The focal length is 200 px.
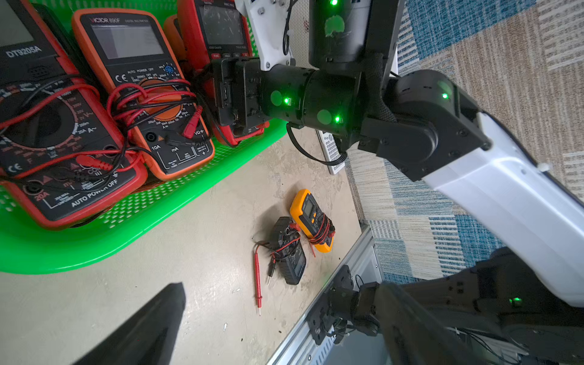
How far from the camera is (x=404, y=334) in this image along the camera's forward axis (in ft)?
0.262

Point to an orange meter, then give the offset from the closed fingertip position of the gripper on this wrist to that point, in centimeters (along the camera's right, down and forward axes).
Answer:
(135, 44), offset (-15.1, -17.9, 11.5)

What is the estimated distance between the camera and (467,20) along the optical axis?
423 millimetres

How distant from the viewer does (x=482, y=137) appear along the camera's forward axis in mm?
156

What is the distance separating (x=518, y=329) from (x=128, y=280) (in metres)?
0.460

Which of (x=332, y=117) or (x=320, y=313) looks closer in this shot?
(x=332, y=117)

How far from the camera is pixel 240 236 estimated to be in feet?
1.184

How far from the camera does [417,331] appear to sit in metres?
0.072

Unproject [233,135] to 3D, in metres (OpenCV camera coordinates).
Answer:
(-0.061, -0.049, 0.254)

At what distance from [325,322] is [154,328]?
50.6 cm

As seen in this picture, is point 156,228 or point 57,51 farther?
point 156,228

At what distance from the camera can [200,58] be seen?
24.0 cm

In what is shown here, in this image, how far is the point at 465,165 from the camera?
16.3cm

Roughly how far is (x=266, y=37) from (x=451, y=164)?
0.202 m

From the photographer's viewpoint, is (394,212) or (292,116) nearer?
(292,116)

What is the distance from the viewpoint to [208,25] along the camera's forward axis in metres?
0.239

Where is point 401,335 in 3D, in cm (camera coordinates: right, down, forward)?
(4.8, 5.9, 8.2)

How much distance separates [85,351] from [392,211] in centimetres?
72.0
